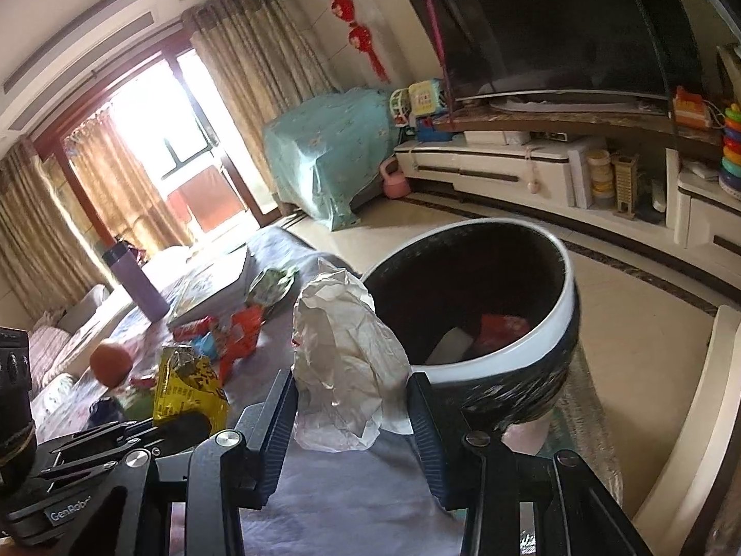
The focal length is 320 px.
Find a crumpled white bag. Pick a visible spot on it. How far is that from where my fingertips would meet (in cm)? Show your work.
Where the fingertips would meet: at (350, 383), depth ≈ 12.9 cm
Crumpled white bag: at (343, 356), depth ≈ 11.5 cm
Forward = object depth − fingertip depth = 11.5 − 12.9 = -1.4 cm
Right of the fingertips ≈ -0.3 cm
Down from the fingertips ≈ -1.4 cm
Distance = √(forward² + right² + down²) = √((-1.4)² + (-0.3)² + (-1.4)²) = 2.0 cm
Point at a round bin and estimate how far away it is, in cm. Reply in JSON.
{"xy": [570, 304], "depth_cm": 17.5}
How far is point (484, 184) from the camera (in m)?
1.215
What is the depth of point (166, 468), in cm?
6.7
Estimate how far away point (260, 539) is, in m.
0.156
